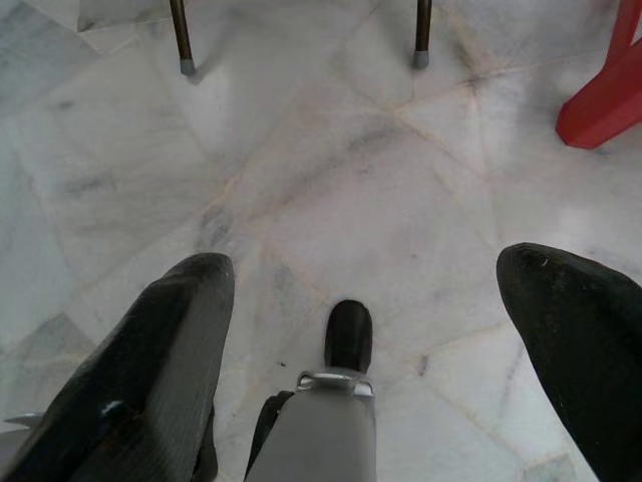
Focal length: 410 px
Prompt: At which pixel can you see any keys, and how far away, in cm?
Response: I can't spot any keys.

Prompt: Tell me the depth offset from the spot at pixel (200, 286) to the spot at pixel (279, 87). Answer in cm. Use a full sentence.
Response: The difference in camera distance, the spot at pixel (279, 87) minus the spot at pixel (200, 286), is 63.1 centimetres.

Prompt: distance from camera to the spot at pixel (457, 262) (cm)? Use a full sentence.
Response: The depth of the spot at pixel (457, 262) is 64.4 centimetres.

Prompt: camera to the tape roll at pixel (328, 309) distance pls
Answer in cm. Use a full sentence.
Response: I don't see a tape roll.

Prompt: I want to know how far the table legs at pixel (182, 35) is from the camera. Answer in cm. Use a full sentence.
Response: From the viewpoint of this photo, the table legs at pixel (182, 35) is 68.6 centimetres away.

